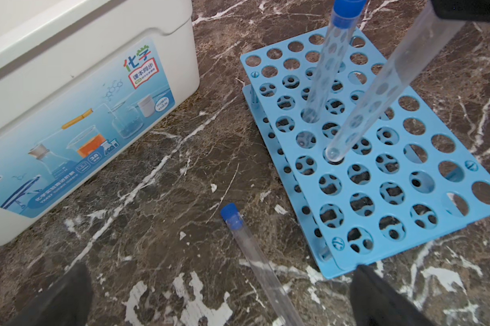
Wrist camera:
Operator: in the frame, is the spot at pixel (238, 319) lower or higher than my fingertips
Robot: Lower.
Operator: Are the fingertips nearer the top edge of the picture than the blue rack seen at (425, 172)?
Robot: No.
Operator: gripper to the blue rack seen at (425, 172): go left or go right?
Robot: Right.
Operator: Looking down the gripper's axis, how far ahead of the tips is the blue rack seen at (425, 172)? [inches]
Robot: 3.9 inches.
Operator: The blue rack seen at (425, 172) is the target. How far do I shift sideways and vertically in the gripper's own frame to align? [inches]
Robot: 6.1 inches to the right, 1.2 inches down.
